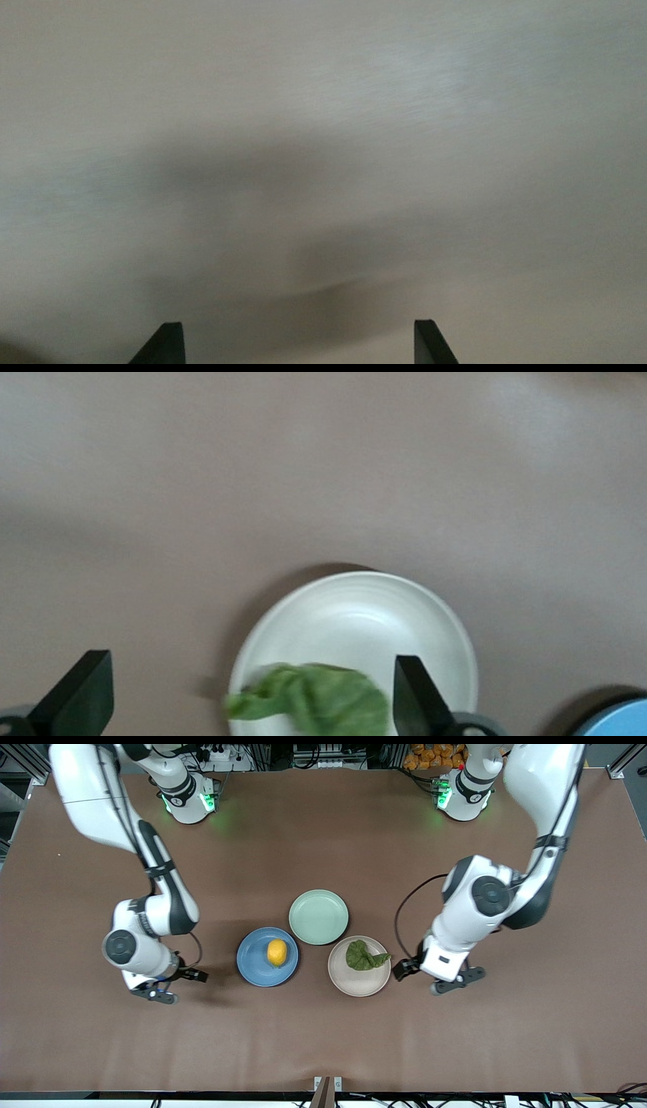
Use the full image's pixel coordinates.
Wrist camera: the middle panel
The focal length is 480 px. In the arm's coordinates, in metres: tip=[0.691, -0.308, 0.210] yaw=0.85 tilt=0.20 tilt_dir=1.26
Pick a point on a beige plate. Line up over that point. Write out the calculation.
Beige plate: pixel (379, 621)
Going straight down, the gripper lands at: (222, 575)
Error right in the image ≈ 0.125 m
Error up in the image ≈ -0.043 m
Image right, in the arm's axes = (cos(yaw), sin(yaw)) = (cos(0.85), sin(0.85)) = (0.660, 0.751)
Image up, in the arm's axes = (-sin(yaw), cos(yaw)) = (-0.751, 0.660)
Move = error right · image right + error up · image up = 0.125 · (0.660, 0.751) + (-0.043) · (-0.751, 0.660) = (0.115, 0.065) m
New position = tip + move = (0.691, -0.308) + (0.115, 0.065) = (0.806, -0.243) m
Distance to move = √(0.115² + 0.065²) = 0.132 m
Lined up before the move (within 0.02 m)? 0.132 ≥ 0.02, so no
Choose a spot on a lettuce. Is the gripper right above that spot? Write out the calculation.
Lettuce: pixel (330, 715)
Going straight down, the gripper lands at: (222, 575)
Error right in the image ≈ 0.080 m
Error up in the image ≈ -0.112 m
Image right, in the arm's axes = (cos(yaw), sin(yaw)) = (cos(0.85), sin(0.85)) = (0.660, 0.751)
Image up, in the arm's axes = (-sin(yaw), cos(yaw)) = (-0.751, 0.660)
Move = error right · image right + error up · image up = 0.080 · (0.660, 0.751) + (-0.112) · (-0.751, 0.660) = (0.137, -0.014) m
New position = tip + move = (0.691, -0.308) + (0.137, -0.014) = (0.828, -0.322) m
Distance to move = √(0.137² + (-0.014)²) = 0.138 m
Lined up (within 0.02 m)? 0.138 ≥ 0.02, so no
